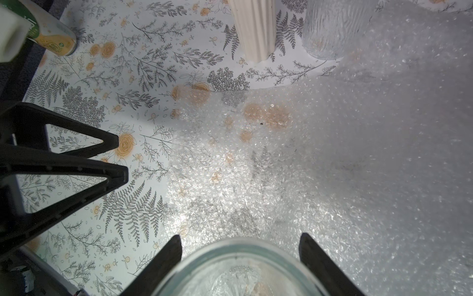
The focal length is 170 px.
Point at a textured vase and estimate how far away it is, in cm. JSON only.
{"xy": [253, 13], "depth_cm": 21.2}
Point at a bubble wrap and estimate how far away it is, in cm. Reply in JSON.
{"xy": [347, 163], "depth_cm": 22.6}
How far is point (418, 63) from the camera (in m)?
0.23
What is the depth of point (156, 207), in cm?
28.2
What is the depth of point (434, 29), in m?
0.23
